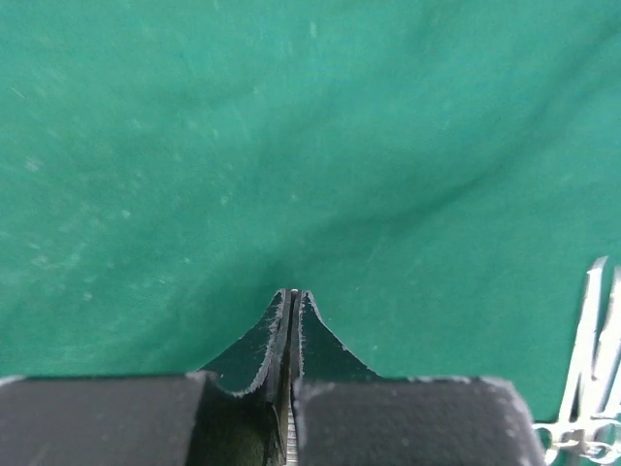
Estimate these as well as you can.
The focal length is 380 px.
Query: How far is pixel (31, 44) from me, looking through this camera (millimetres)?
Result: Looks like 132 mm.
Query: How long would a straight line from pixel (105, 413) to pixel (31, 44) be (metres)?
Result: Looks like 0.154 m.
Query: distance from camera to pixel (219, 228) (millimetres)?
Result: 154 mm, roughly.
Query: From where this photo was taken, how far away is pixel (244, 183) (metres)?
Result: The depth is 0.152 m.
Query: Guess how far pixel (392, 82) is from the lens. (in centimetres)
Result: Roughly 15.6 cm from the viewpoint.
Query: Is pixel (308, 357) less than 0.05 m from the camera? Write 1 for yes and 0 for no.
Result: 0
